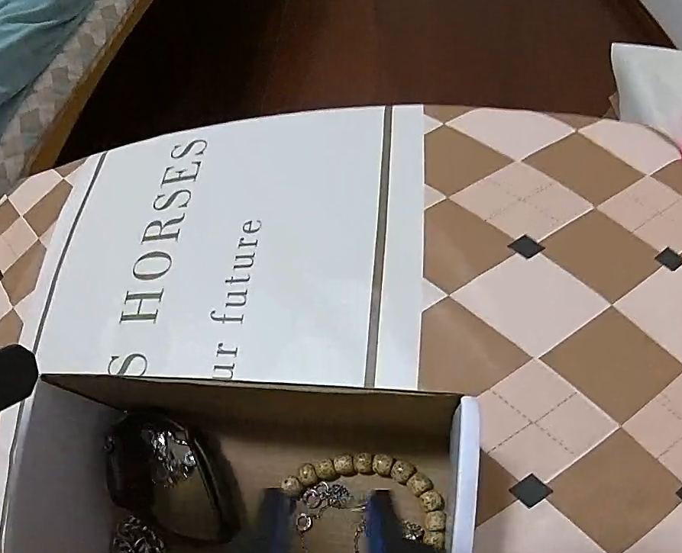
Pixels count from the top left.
1. From the camera, how far is the table at pixel (557, 291)? Answer in a sentence.
The camera is 21.6 cm from the table at pixel (557, 291).
2. Find the depth of the open cardboard box at pixel (467, 475). Tell me briefly.
Estimated at 12.1 cm.
3. In this photo, does the point at (200, 429) lie less than 40 cm from the point the shot was taken from?
yes
4. What's the camera's distance to the point at (585, 498)? Tell me briefly.
16.8 cm from the camera.
5. Need depth of the point at (259, 230) from the camera. Tell me briefly.
Somewhere near 26.9 cm.
6. Report the point-to-point distance between the table at pixel (557, 291) and the open cardboard box at pixel (467, 475). Answer in a sentence.
My estimate is 13.0 cm.
7. Report the depth difference of the point at (515, 273) with respect to the point at (388, 437). Tell me briefly.
About 3.7 cm.
8. depth from camera for the point at (582, 323)
Tell me briefly.
About 20.6 cm.
